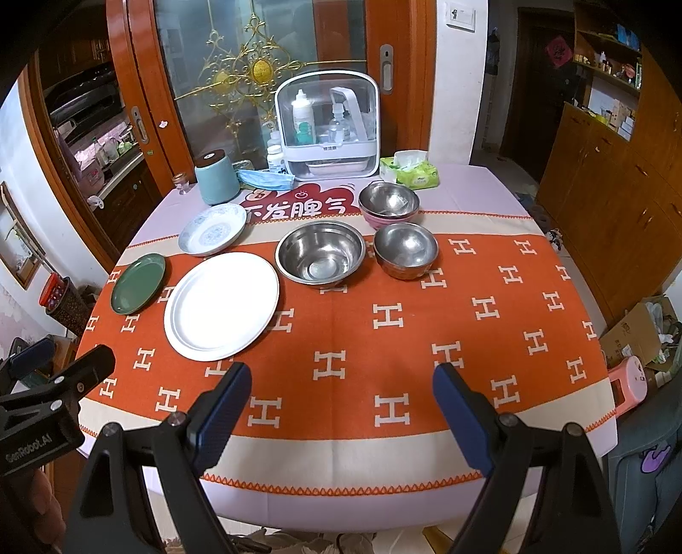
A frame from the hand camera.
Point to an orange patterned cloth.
(426, 324)

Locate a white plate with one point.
(222, 305)

